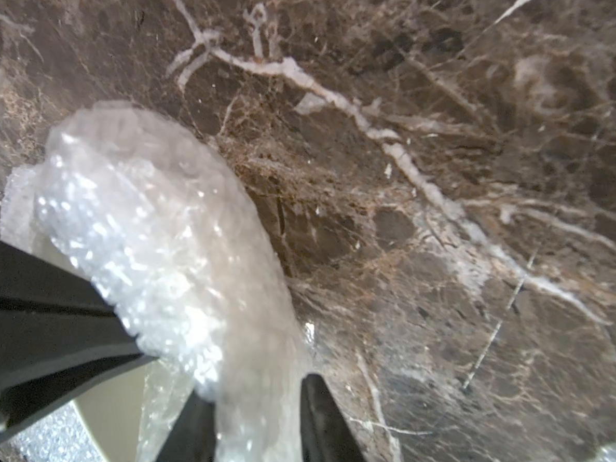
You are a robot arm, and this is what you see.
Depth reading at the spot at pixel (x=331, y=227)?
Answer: approximately 0.158 m
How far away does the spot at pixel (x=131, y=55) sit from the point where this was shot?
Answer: approximately 0.163 m
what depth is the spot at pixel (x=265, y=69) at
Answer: approximately 0.147 m
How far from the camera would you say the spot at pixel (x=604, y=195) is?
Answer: approximately 0.130 m
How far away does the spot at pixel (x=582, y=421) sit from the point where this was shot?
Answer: approximately 0.151 m
